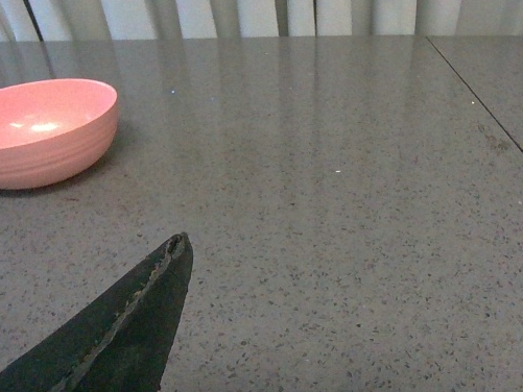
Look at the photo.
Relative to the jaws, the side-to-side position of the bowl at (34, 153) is 19.5 centimetres left.
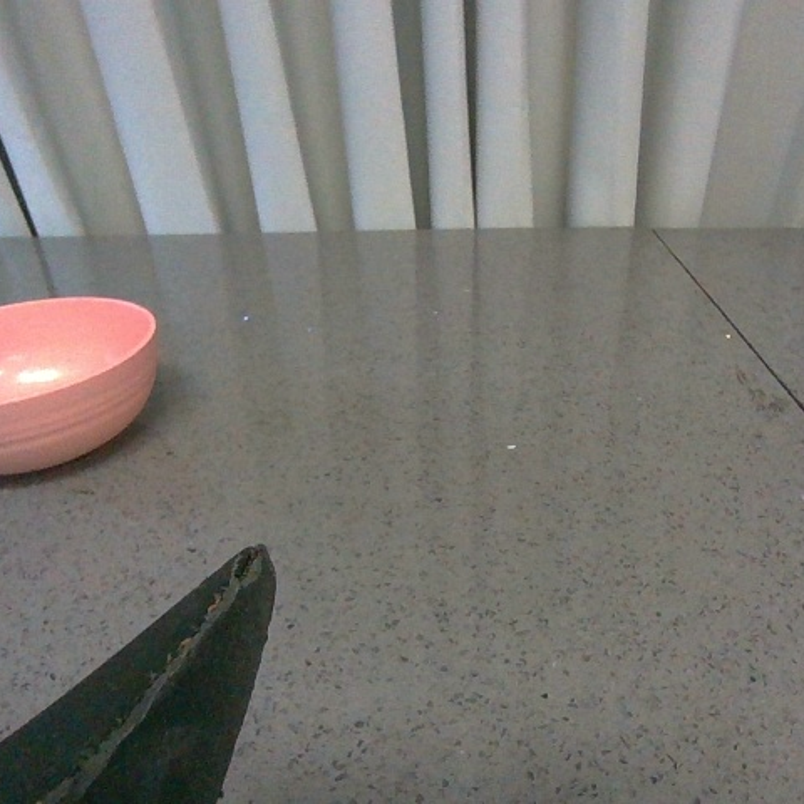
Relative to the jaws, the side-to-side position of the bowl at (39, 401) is 18.9 centimetres left.
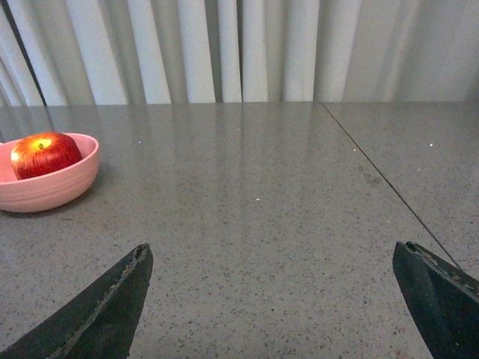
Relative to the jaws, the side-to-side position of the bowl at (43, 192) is 19.7 centimetres left.
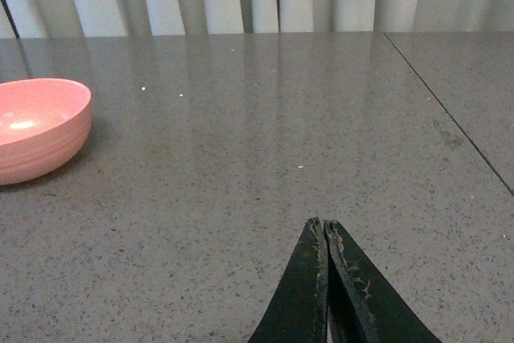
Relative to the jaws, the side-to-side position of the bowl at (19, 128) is 25.9 centimetres left.
